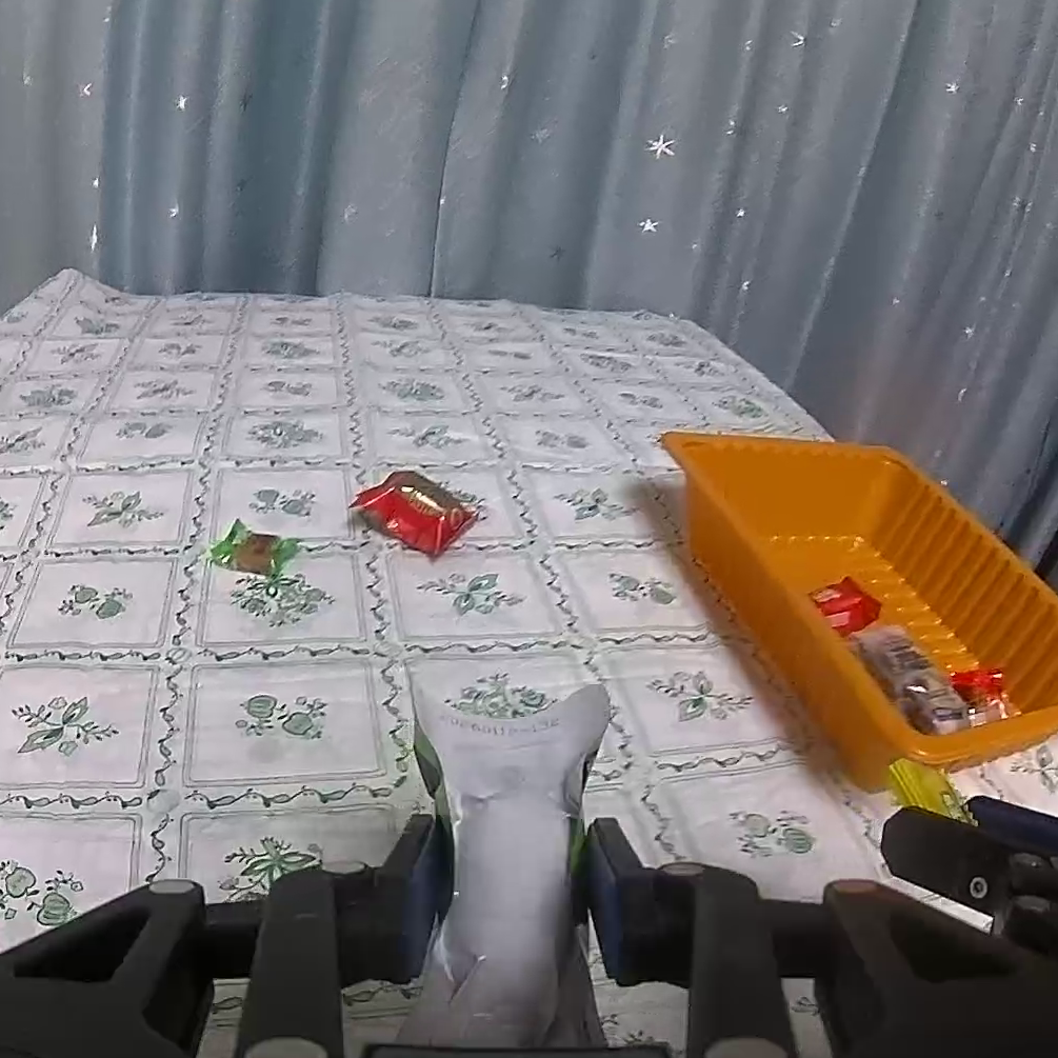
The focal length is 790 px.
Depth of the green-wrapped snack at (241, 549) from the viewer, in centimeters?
I'd say 40.6 cm.
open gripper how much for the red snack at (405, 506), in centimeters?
Something like 5.3 cm.
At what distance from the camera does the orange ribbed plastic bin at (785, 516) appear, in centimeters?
Its depth is about 52.2 cm.
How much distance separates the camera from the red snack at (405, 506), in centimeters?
Roughly 43.7 cm from the viewpoint.
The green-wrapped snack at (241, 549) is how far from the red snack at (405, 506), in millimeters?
It's about 95 mm.
